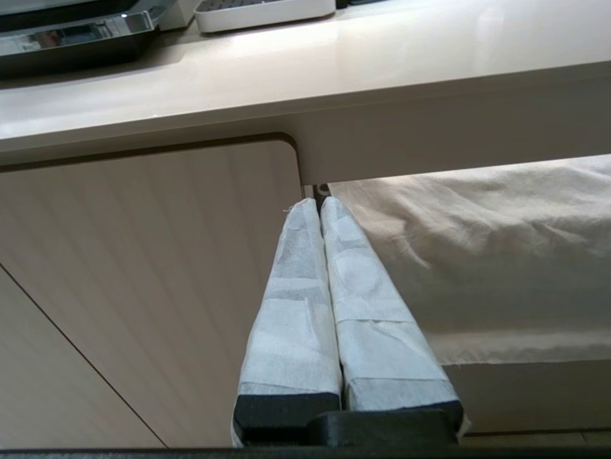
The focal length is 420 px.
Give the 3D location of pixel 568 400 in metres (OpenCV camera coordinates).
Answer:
(0.522, 0.339, 0.840)

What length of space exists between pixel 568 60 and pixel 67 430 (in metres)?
1.127

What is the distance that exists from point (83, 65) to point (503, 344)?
0.772 m

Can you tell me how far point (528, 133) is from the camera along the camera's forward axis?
0.425m

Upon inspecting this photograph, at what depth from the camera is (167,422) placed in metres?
0.865

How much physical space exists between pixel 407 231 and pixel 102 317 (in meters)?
0.500

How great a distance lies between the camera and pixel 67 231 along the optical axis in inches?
19.06

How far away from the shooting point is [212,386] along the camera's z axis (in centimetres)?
75.3

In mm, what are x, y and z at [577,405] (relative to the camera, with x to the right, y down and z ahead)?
(552, 358, 860)

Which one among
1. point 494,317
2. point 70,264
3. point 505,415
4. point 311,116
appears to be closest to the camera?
point 311,116

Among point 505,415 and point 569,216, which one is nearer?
point 569,216

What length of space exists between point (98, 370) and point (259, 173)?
1.746 feet

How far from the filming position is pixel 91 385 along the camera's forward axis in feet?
2.487

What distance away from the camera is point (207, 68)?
1.562 feet

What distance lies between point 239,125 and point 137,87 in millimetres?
148

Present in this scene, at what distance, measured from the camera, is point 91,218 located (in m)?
0.471

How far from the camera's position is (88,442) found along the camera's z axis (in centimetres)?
94.9

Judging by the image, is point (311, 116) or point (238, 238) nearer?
point (311, 116)

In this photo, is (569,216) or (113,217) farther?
(569,216)

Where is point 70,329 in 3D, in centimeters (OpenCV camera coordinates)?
(-37.0, 15.8, 62.9)

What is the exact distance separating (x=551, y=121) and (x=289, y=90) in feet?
0.844

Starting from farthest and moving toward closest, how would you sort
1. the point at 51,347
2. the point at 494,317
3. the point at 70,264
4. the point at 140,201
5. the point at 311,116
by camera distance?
the point at 494,317
the point at 51,347
the point at 70,264
the point at 140,201
the point at 311,116

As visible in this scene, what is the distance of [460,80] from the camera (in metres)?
0.381
